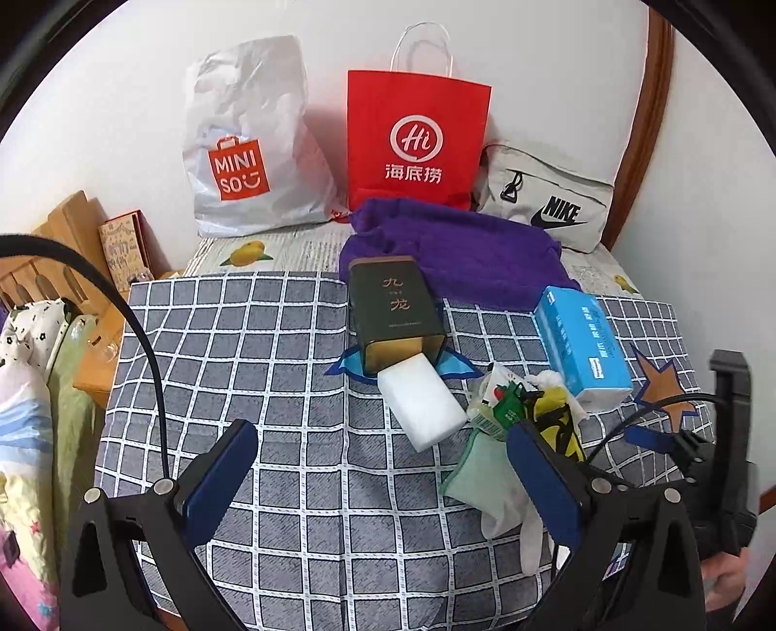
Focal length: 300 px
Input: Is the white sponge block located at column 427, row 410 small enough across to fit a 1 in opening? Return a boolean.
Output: False
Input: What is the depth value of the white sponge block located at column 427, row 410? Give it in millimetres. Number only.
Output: 250
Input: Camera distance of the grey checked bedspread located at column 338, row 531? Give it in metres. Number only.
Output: 0.201
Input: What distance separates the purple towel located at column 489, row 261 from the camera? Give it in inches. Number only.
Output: 17.6
